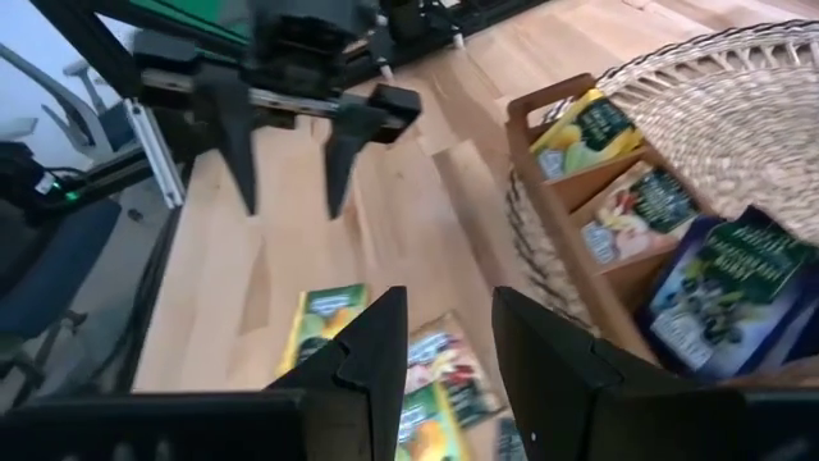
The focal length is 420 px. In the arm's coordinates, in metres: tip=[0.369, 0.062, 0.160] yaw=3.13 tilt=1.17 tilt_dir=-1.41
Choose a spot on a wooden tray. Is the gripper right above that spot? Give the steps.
Wooden tray: pixel (612, 286)
Spot straight below the gripper: below the picture
Error right in the picture ≈ 0.055 m
Error up in the picture ≈ 0.077 m
Picture right, in the arm's axes = (cos(yaw), sin(yaw)) = (cos(3.13), sin(3.13)) = (-1.000, 0.012)
Picture up, in the arm's axes = (-sin(yaw), cos(yaw)) = (-0.012, -1.000)
Move = error right * picture right + error up * picture up = 0.055 * (-1.000, 0.012) + 0.077 * (-0.012, -1.000) = (-0.056, -0.076) m
Target = tip + move = (0.369, 0.062) + (-0.056, -0.076) = (0.313, -0.014) m
Distance to move = sqrt((-0.056)^2 + (-0.076)^2) = 0.094 m
Lined up (within 0.02 m)? 0.094 >= 0.02, so no
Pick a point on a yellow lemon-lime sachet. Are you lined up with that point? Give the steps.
Yellow lemon-lime sachet: pixel (593, 135)
Spot straight below the gripper: below the picture
Error right in the picture ≈ 0.079 m
Error up in the picture ≈ 0.194 m
Picture right, in the arm's axes = (cos(yaw), sin(yaw)) = (cos(3.13), sin(3.13)) = (-1.000, 0.012)
Picture up, in the arm's axes = (-sin(yaw), cos(yaw)) = (-0.012, -1.000)
Move = error right * picture right + error up * picture up = 0.079 * (-1.000, 0.012) + 0.194 * (-0.012, -1.000) = (-0.081, -0.193) m
Target = tip + move = (0.369, 0.062) + (-0.081, -0.193) = (0.288, -0.131) m
Distance to move = sqrt((-0.081)^2 + (-0.193)^2) = 0.209 m
Lined up (within 0.02 m)? 0.209 >= 0.02, so no
